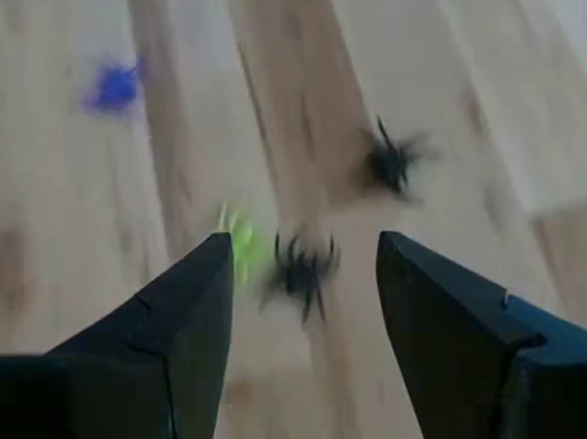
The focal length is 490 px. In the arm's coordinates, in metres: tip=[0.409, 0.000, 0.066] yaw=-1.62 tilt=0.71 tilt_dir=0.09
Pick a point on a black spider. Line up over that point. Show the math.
Black spider: at (302, 269)
Where the gripper would land: (319, 286)
Offset right in the picture ≈ -0.006 m
Offset up in the picture ≈ 0.006 m
Picture right, in the arm's axes = (cos(yaw), sin(yaw)) = (cos(-1.62), sin(-1.62)) = (-0.049, -0.999)
Picture up, in the arm's axes = (-sin(yaw), cos(yaw)) = (0.999, -0.049)
Move = offset right × picture right + offset up × picture up = -0.006 × (-0.049, -0.999) + 0.006 × (0.999, -0.049) = (0.006, 0.006) m
New position = tip + move = (0.409, 0.000) + (0.006, 0.006) = (0.415, 0.006) m
Distance to move = √(0.006² + 0.006²) = 0.008 m
Already lined up (within 0.02 m)? 0.008 < 0.02, so yes
